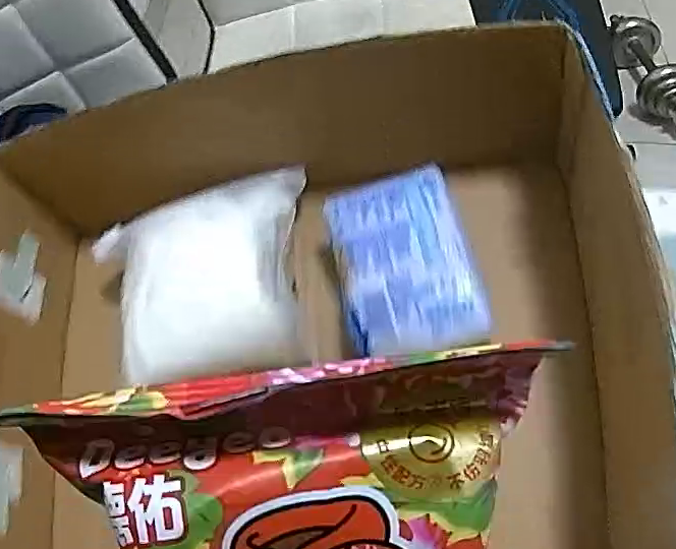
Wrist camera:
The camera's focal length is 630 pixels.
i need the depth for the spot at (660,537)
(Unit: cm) Approximately 21.2 cm.
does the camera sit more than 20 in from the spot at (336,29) Yes.
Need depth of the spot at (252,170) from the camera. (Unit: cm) Approximately 39.5 cm.
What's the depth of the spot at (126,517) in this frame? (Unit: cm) Approximately 8.5 cm.
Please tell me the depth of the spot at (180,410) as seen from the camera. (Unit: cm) Approximately 8.6 cm.
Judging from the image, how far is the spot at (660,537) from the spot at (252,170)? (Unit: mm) Approximately 309 mm.
